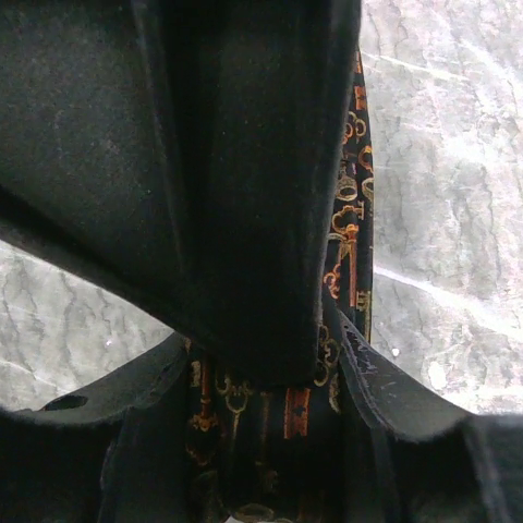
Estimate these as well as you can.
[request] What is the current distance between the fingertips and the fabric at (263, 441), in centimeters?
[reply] 5.8
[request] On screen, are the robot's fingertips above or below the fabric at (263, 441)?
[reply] above
